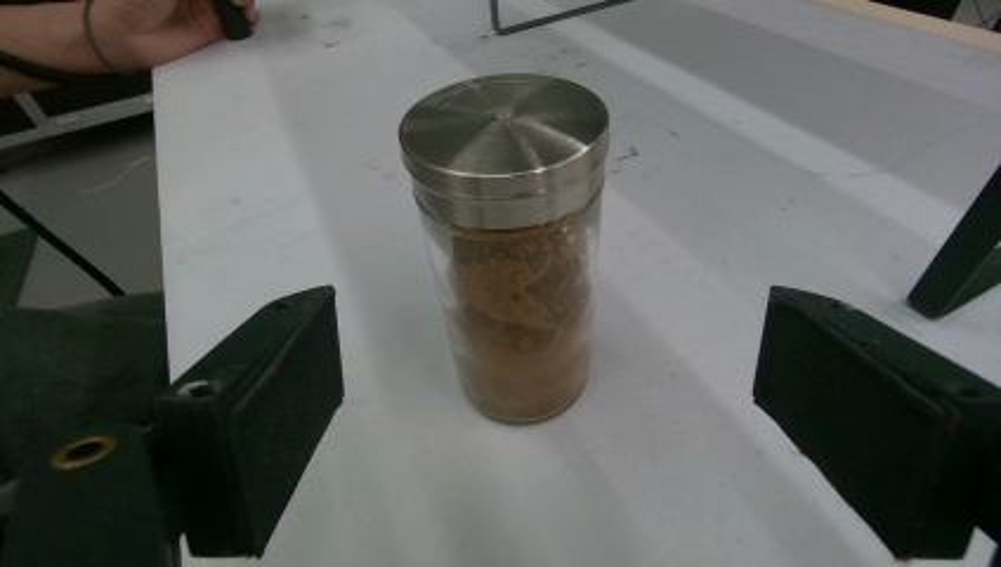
**How much distance separates the camera from the small black stand at (962, 275)? Tell me briefly.**
17.2cm.

**How wide is the shaker jar at (506, 135) where the fingers would close on it? Tell me briefly.**
Approximately 4.3cm.

